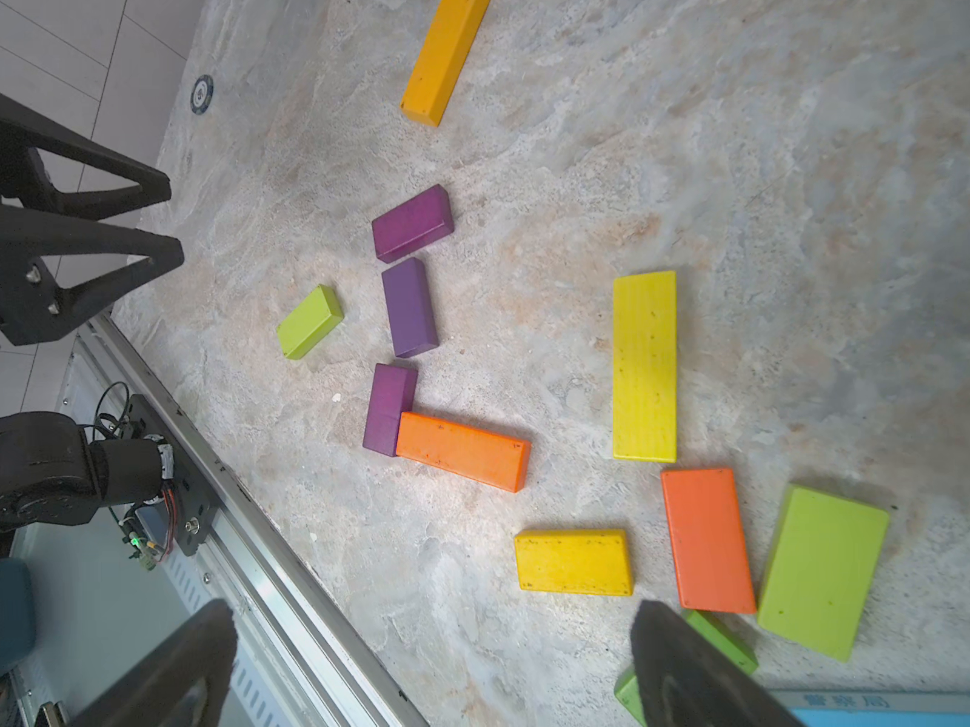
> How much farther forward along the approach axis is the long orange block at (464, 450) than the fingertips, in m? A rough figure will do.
0.15 m.
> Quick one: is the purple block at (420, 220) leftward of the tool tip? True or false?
True.
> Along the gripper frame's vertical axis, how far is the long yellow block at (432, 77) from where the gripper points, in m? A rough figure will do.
Up by 0.14 m.
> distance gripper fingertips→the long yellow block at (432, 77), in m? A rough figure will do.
0.32 m.
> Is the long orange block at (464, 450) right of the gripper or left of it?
Right.
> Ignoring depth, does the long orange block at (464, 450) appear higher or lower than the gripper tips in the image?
Higher.
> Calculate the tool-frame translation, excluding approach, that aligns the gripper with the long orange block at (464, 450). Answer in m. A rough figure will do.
Right by 0.02 m and down by 0.06 m.
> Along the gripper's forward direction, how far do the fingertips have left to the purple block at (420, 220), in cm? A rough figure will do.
25 cm.
